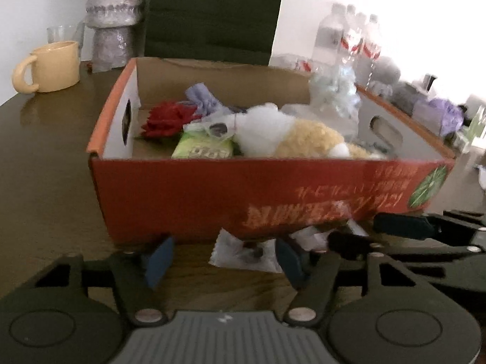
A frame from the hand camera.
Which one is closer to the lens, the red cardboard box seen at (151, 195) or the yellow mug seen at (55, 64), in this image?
The red cardboard box.
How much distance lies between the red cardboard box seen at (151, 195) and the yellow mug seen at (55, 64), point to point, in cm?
37.9 centimetres.
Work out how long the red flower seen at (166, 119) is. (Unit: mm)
61 millimetres.
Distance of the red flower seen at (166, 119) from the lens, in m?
0.254 metres.
